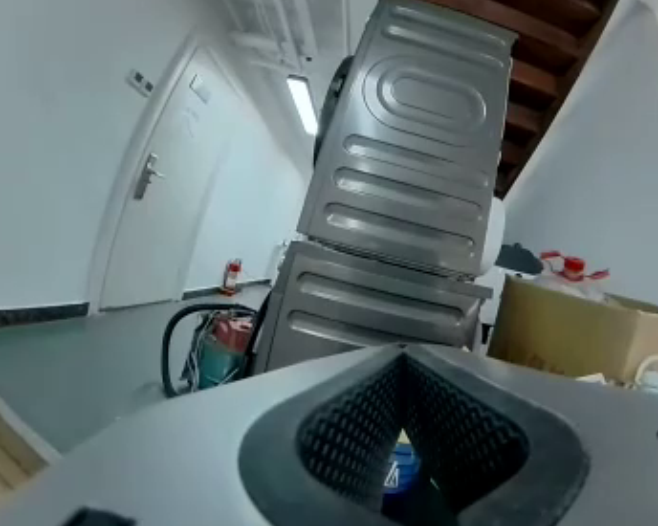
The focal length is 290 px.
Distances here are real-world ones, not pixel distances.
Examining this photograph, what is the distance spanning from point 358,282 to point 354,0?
177.6cm

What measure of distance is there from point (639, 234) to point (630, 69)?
0.908 metres

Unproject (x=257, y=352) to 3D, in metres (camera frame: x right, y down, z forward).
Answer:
(-0.180, 0.223, 0.734)

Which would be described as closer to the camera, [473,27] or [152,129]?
[473,27]

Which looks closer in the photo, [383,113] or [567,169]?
[383,113]

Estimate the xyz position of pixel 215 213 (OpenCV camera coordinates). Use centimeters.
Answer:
(-119.5, -48.5, 299.7)

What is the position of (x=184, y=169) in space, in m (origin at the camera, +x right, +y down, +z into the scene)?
(-1.229, -0.730, 2.298)

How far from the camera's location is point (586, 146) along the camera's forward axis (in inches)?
44.91

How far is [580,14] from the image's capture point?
0.786m

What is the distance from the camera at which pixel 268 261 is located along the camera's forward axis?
16.107ft

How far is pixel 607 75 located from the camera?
3.010ft

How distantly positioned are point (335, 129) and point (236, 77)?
235.1 cm

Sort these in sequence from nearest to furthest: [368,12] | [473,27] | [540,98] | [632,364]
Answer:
[632,364] → [473,27] → [540,98] → [368,12]

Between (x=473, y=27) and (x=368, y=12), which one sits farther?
(x=368, y=12)

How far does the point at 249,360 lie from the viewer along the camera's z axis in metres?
0.777

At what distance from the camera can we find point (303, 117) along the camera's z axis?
3116 millimetres

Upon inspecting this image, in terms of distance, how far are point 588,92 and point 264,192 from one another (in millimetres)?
3805

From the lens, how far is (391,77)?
672 millimetres

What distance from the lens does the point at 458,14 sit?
0.641 metres

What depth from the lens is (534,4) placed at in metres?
0.887

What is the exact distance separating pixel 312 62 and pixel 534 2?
78.22 inches

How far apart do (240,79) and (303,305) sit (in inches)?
104.40

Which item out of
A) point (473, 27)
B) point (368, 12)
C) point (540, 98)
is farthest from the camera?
point (368, 12)
